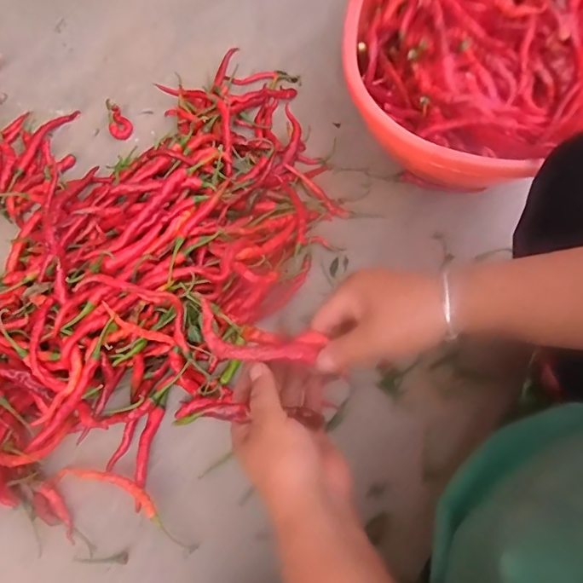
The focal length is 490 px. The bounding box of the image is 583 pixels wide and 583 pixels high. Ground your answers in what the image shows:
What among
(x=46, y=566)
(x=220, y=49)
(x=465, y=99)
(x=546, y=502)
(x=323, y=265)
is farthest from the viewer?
(x=220, y=49)

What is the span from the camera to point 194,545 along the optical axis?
1.586 ft

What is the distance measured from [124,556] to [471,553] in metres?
0.329

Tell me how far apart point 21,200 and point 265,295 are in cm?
34.3

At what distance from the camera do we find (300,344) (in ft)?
1.231

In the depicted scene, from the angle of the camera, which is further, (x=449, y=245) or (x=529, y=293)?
(x=449, y=245)

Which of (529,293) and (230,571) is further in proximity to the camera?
(230,571)

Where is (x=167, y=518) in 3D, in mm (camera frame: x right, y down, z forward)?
(-121, 222, 481)

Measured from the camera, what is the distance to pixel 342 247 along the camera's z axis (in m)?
0.620

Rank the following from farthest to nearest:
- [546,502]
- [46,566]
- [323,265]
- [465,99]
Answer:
1. [323,265]
2. [465,99]
3. [46,566]
4. [546,502]

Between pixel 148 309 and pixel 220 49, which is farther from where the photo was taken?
pixel 220 49

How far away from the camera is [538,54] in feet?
1.916

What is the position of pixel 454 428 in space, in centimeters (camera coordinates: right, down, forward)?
(17.5, 14.7, 52.7)

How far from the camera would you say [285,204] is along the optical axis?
0.613 metres

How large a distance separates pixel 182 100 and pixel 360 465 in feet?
1.749

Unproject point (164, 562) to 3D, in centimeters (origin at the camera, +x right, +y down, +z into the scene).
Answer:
(-12.2, 26.1, 47.4)

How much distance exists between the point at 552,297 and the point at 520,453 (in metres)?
0.149

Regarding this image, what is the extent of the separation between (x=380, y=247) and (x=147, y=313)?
0.296 m

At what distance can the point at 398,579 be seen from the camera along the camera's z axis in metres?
0.469

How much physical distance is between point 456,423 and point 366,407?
9.6 centimetres

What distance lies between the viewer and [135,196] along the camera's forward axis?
553 millimetres

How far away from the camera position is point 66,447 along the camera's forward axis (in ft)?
1.692

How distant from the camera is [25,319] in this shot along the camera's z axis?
1.757ft
